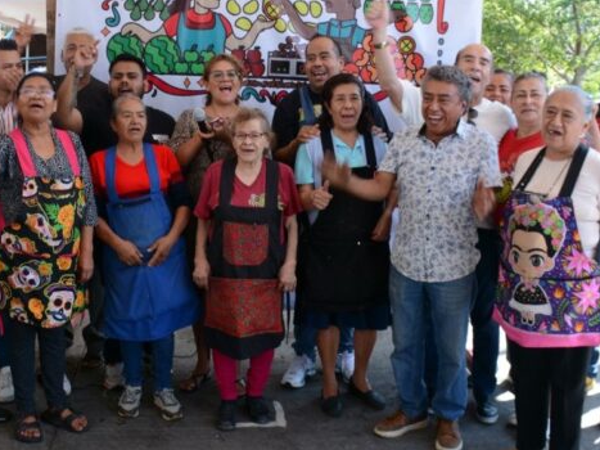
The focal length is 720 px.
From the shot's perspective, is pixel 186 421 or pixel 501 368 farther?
pixel 501 368

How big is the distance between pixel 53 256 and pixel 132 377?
86 centimetres

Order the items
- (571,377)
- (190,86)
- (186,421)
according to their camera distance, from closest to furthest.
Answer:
(571,377) → (186,421) → (190,86)

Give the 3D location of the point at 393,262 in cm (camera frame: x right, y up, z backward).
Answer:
(44, -18, -346)

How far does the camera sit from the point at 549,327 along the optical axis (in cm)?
302

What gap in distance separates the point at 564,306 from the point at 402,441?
3.56 ft

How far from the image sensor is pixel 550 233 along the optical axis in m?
2.97

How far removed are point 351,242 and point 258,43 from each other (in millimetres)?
1780

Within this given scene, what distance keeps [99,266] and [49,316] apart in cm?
60

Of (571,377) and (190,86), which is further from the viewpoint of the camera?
(190,86)

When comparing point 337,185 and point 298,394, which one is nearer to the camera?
point 337,185

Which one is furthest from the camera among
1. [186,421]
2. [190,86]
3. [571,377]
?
[190,86]

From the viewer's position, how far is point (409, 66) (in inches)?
193

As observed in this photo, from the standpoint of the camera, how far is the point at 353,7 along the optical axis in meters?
4.81

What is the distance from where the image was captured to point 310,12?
475 cm

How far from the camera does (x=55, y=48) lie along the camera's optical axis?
4.45 m

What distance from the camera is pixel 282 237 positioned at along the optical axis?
358cm

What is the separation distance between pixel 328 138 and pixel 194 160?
2.50 ft

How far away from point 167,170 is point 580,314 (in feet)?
6.60

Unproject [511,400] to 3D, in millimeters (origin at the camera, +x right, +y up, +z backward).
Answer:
(1199, -997, -4174)

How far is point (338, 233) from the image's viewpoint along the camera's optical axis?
3.61 meters

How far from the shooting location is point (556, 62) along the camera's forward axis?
639 inches

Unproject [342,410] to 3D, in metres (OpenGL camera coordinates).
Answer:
(0.22, -0.99, -3.86)
